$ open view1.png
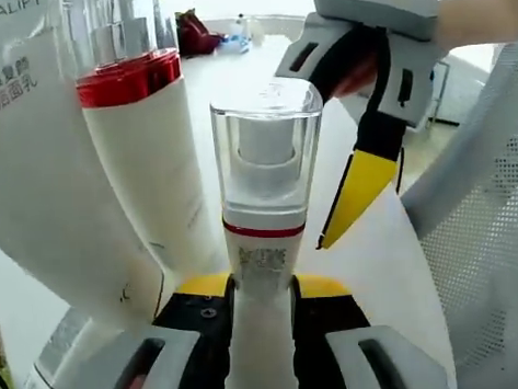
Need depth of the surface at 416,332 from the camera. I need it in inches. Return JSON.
{"result_in": 4.2}

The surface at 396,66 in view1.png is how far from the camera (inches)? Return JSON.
{"result_in": 3.8}

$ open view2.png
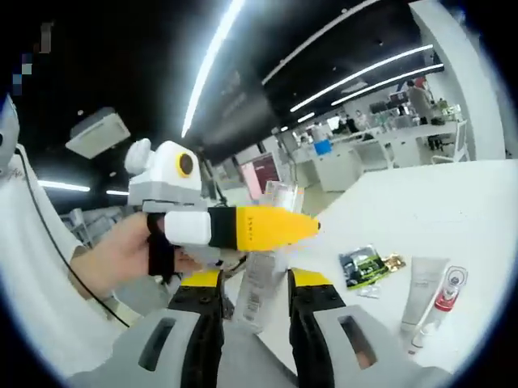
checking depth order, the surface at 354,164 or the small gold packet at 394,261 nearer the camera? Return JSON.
{"result": "small gold packet at 394,261"}

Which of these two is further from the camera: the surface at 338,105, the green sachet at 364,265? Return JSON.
{"result": "surface at 338,105"}

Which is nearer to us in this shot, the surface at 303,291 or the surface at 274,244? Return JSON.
{"result": "surface at 303,291"}

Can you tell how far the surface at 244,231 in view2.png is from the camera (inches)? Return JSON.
{"result_in": 3.9}

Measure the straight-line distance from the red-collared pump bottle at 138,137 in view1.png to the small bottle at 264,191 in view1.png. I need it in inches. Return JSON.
{"result_in": 1.8}

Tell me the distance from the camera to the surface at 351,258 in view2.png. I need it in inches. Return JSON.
{"result_in": 17.1}

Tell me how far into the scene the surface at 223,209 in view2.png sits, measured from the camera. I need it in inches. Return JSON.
{"result_in": 4.2}

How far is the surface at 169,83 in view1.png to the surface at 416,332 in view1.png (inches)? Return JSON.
{"result_in": 7.7}

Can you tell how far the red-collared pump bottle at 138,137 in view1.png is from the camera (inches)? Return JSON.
{"result_in": 2.8}

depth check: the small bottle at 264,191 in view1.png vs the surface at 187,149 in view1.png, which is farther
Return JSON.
{"result": "surface at 187,149 in view1.png"}

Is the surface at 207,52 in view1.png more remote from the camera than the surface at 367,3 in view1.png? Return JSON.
{"result": true}

